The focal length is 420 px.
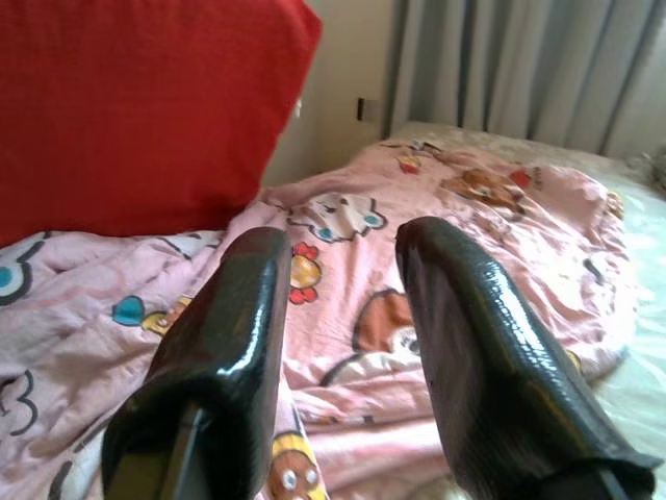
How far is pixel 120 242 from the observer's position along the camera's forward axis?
595 mm

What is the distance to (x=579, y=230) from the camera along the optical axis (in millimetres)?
841

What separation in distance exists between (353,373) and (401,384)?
55mm

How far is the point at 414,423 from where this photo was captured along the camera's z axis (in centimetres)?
43.0

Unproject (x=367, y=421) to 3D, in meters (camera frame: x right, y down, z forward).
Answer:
(0.040, 0.182, 0.431)

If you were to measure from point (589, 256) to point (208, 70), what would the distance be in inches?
28.37

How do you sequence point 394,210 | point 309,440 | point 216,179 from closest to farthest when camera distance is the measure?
point 309,440 → point 216,179 → point 394,210

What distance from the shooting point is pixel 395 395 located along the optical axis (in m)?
0.445

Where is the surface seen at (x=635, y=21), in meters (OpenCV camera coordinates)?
(0.814, -0.598, 1.098)

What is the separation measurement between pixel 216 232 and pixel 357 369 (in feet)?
1.253

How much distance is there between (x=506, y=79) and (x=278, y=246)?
1449mm

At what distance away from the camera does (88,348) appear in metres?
0.431

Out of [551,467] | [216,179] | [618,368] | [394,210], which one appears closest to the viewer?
[551,467]

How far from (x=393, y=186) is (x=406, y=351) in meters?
0.495

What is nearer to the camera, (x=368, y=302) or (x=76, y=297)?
(x=76, y=297)

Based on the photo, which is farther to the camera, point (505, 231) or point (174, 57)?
point (505, 231)

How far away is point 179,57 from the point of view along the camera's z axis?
49.9cm

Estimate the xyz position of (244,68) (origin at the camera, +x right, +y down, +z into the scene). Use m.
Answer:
(-0.123, -0.256, 0.596)

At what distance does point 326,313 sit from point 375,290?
3.61 inches

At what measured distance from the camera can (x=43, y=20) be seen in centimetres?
37.1

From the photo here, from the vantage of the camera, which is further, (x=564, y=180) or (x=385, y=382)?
(x=564, y=180)

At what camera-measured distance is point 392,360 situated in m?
0.484

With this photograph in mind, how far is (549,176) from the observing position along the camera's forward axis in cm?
97.1
